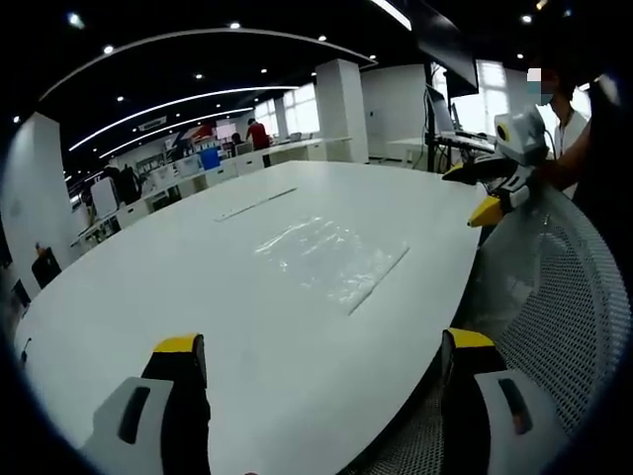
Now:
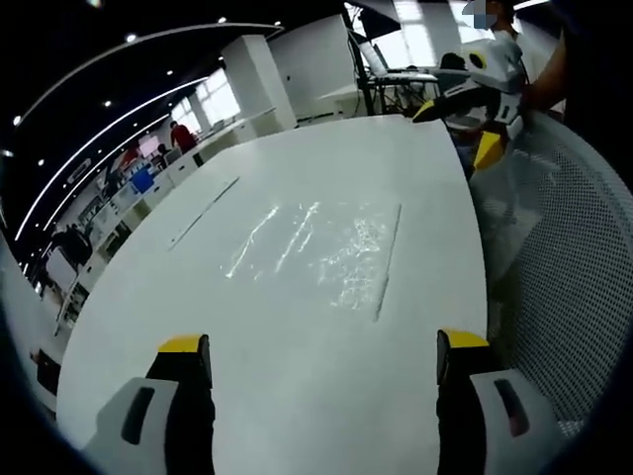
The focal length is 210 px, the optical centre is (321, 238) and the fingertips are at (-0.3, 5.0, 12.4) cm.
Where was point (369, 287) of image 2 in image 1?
[354, 294]
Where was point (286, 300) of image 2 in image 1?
[290, 284]
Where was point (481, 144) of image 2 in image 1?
[480, 205]
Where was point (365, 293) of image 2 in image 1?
[349, 296]
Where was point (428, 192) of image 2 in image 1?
[438, 244]
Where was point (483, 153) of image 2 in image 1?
[478, 212]
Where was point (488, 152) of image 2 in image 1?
[483, 212]
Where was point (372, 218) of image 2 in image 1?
[381, 250]
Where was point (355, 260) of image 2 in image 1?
[354, 273]
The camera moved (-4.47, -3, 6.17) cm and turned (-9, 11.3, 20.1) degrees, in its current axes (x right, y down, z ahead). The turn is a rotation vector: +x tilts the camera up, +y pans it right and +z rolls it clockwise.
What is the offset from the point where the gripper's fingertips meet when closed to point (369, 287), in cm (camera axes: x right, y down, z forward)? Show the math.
Same point in image 1: (354, 294)
Lens distortion: small
Without the rotation = (354, 294) rotated by (9, -11.3, -20.1) degrees = (324, 253)
Shift in x = 324 - 369 = -45 px
Pixels from centre = 324 - 321 = 3 px
Depth = (focal length * move right - pixels from centre * move ahead) / shift = (210 * (-4.47) - 3 * 6.17) / (-45) = (-938.7 - 18.51) / (-45) = -957.21 / (-45) = 21.3 cm
Right of the camera ≈ 5.0 cm
Down from the camera ≈ 5.2 cm
Offset = (right, down, depth) - fingertips = (5.0, 5.2, 21.3) - (-0.3, 5.0, 12.4) = (5.3, 0.2, 8.9) cm
Would closing now pinch that exact spot? no
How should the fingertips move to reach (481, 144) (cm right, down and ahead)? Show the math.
Same point in image 1: (480, 205)
Lens distortion: too large to triangulate
Estimated depth ≈ 15.4 cm
Right of the camera ≈ 16.6 cm
Down from the camera ≈ -9.8 cm
Offset = (right, down, depth) - fingertips = (16.6, -9.8, 15.4) - (-0.3, 5.0, 12.4) = (16.9, -14.8, 3.0) cm
Would closing now pinch that exact spot? no
